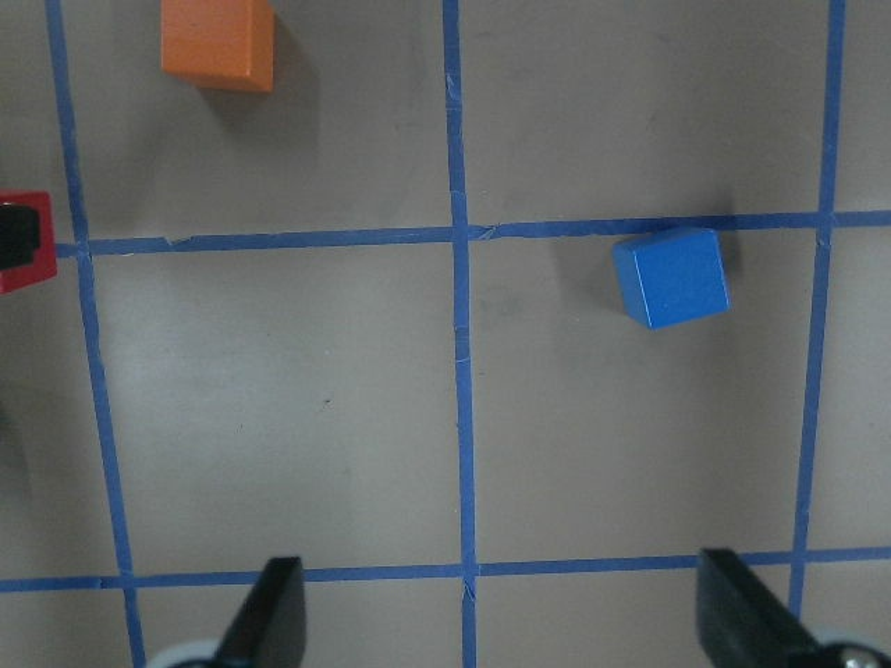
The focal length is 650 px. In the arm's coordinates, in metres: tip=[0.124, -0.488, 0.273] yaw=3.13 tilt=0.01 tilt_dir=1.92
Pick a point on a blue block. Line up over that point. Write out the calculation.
Blue block: at (670, 270)
Where the gripper would land: (465, 369)
Error right in the image ~ 0.118 m
Error up in the image ~ 0.064 m
Image right, in the arm's axes = (cos(yaw), sin(yaw)) = (cos(3.13), sin(3.13)) = (-1.000, 0.012)
Image up, in the arm's axes = (-sin(yaw), cos(yaw)) = (-0.012, -1.000)
Move = error right * image right + error up * image up = 0.118 * (-1.000, 0.012) + 0.064 * (-0.012, -1.000) = (-0.119, -0.063) m
New position = tip + move = (0.124, -0.488) + (-0.119, -0.063) = (0.005, -0.551) m
Length of the move = sqrt((-0.119)**2 + (-0.063)**2) = 0.135 m
Lined up before the move (within 0.02 m)? 0.135 >= 0.02, so no
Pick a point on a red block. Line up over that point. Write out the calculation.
Red block: at (42, 270)
Where the gripper would land: (465, 369)
Error right in the image ~ -0.238 m
Error up in the image ~ 0.073 m
Image right, in the arm's axes = (cos(yaw), sin(yaw)) = (cos(3.13), sin(3.13)) = (-1.000, 0.012)
Image up, in the arm's axes = (-sin(yaw), cos(yaw)) = (-0.012, -1.000)
Move = error right * image right + error up * image up = -0.238 * (-1.000, 0.012) + 0.073 * (-0.012, -1.000) = (0.237, -0.076) m
New position = tip + move = (0.124, -0.488) + (0.237, -0.076) = (0.361, -0.564) m
Length of the move = sqrt(0.237**2 + (-0.076)**2) = 0.249 m
Lined up before the move (within 0.02 m)? 0.249 >= 0.02, so no
